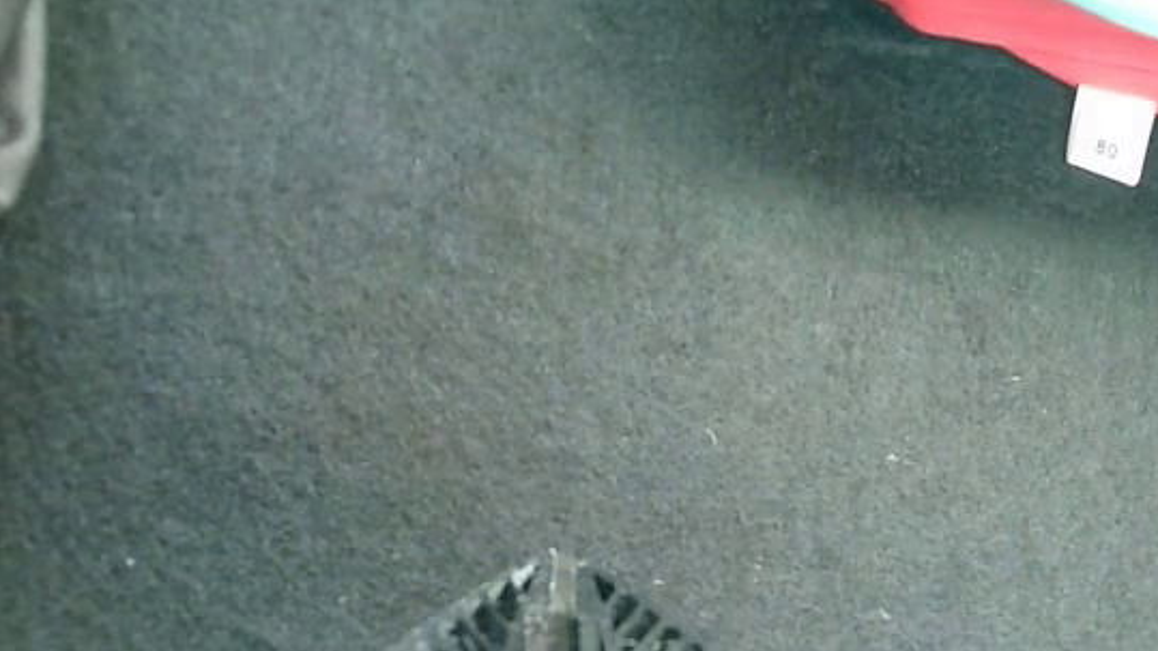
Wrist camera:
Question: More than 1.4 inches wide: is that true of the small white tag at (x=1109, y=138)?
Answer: No

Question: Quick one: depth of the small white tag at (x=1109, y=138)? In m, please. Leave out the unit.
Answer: 0.179

